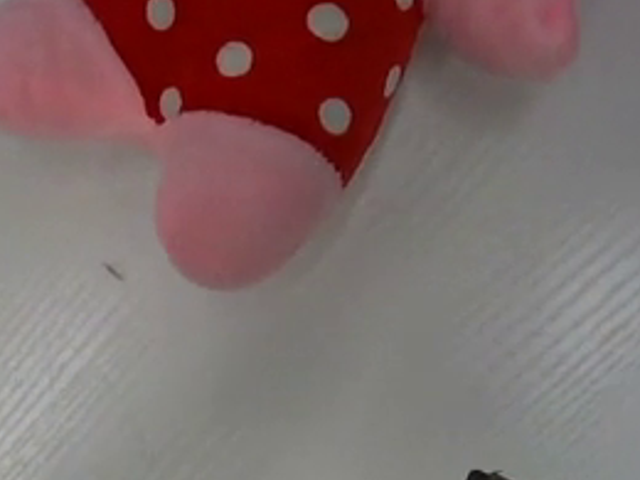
Taking depth into account, point (173, 33) and point (35, 240) are 0.094 m apart.
Point (65, 112) is at a depth of 0.219 m.
Relative to the camera, point (609, 375) sits at a depth of 0.281 m.
The distance between the camera and point (173, 33) comes out to 0.214 m.
Looking through the camera, point (449, 1) is about 0.219 m away.
Along the camera's viewing axis, point (50, 180) is 0.279 m out.
The depth at point (35, 240) is 0.280 m.
